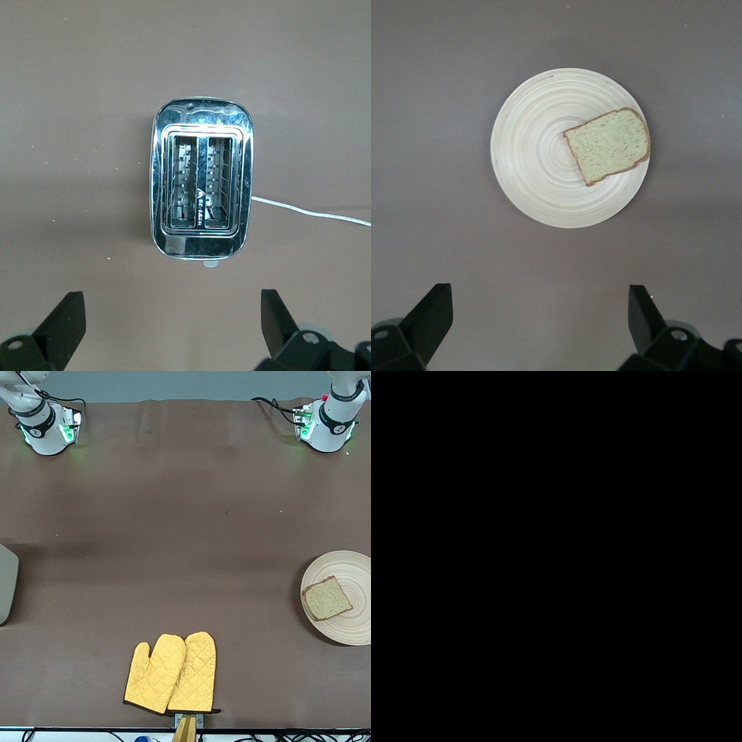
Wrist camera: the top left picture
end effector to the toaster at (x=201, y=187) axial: 0.29 m
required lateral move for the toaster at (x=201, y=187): Right
